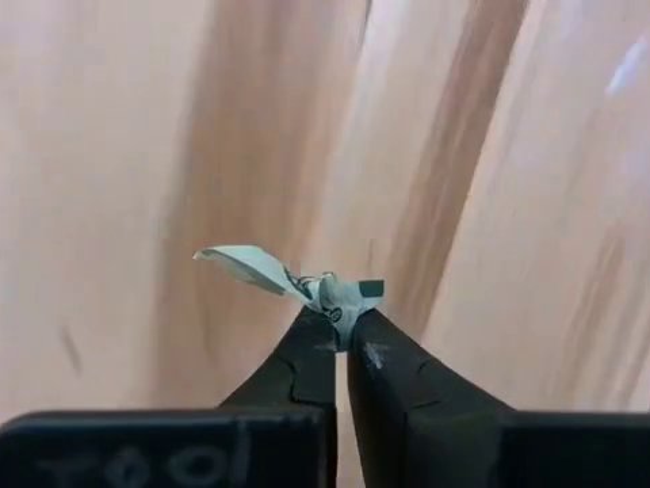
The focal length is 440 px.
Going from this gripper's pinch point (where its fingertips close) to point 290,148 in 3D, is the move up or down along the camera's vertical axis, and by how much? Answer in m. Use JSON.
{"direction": "up", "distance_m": 0.048}

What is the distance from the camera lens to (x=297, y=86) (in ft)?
0.412

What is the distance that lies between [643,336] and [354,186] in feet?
0.353

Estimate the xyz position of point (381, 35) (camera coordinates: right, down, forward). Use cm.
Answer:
(1.6, -5.9, 12.5)

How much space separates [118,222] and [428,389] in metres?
0.103

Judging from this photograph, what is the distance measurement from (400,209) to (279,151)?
1.57 inches

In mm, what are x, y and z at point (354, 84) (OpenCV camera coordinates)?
(8, -46, 127)

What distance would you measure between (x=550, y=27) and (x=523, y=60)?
0.038 ft

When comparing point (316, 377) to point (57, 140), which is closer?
point (316, 377)

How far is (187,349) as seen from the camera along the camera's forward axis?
0.445ft

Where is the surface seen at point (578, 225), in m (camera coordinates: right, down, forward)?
(0.078, -0.006, 0.139)

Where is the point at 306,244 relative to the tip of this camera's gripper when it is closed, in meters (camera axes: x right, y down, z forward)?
(-0.010, -0.020, 0.023)

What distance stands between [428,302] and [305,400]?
0.086m

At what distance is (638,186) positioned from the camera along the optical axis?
138 millimetres

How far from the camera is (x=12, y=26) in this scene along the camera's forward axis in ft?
0.382

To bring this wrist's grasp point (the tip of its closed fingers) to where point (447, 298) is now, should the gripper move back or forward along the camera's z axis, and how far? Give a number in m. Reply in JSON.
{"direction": "forward", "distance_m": 0.030}

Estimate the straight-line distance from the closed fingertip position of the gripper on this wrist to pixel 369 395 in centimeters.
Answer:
3.3

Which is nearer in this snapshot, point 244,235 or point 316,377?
point 316,377

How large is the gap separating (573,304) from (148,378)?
0.138 m

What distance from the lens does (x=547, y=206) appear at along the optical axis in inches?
5.39

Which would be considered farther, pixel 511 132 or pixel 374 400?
pixel 511 132

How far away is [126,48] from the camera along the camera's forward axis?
12.0 cm

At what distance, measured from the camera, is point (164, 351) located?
135 millimetres

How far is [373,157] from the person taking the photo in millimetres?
130

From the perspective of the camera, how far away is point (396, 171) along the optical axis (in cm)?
13.2
